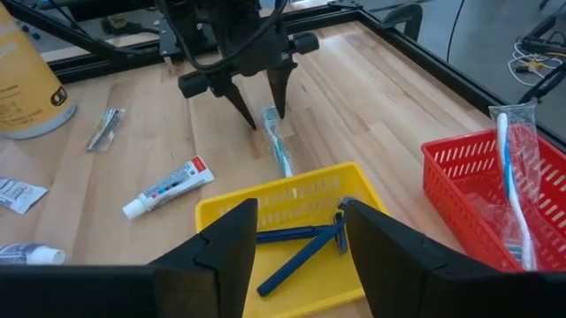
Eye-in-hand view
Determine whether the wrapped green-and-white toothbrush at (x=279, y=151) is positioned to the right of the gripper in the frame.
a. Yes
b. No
b

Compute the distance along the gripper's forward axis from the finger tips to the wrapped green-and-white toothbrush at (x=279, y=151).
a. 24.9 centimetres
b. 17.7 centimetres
a

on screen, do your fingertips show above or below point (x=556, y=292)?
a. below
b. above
b

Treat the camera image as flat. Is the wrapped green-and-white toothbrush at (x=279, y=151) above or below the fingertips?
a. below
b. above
b

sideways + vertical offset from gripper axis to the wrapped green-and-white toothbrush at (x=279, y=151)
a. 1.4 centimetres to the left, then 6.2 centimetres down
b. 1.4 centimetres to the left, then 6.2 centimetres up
a

